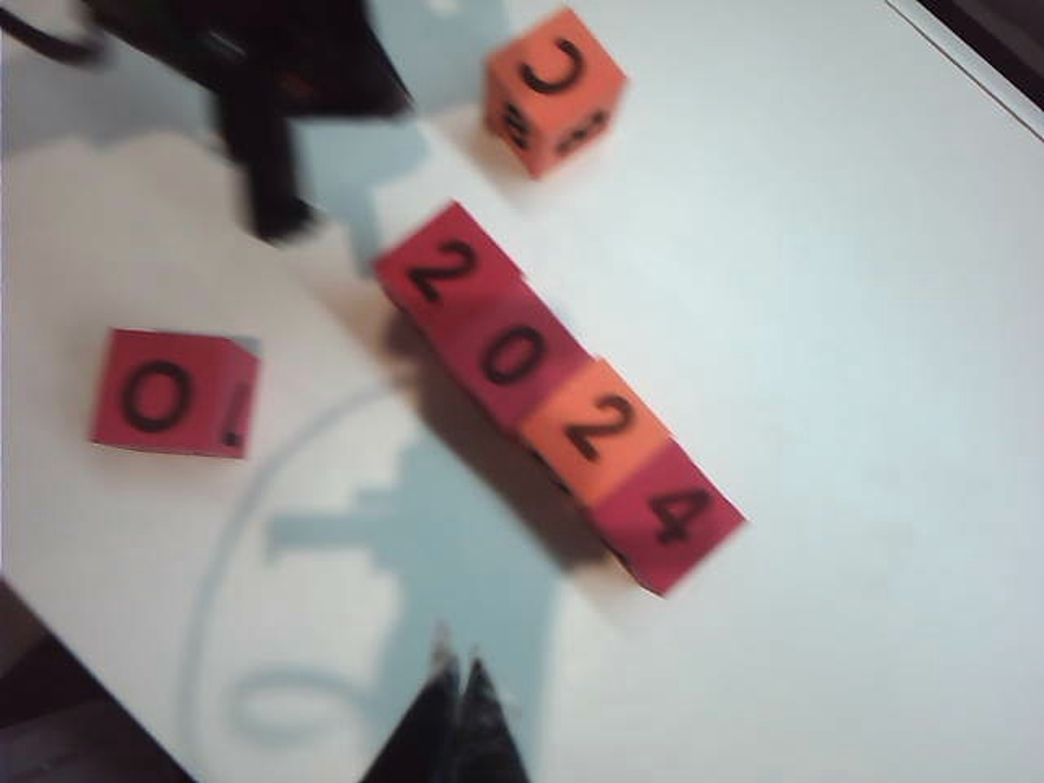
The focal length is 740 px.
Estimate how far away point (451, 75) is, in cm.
40.9
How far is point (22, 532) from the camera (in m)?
0.354
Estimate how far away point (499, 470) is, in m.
0.375
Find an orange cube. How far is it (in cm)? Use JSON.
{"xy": [557, 85], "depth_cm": 35.7}
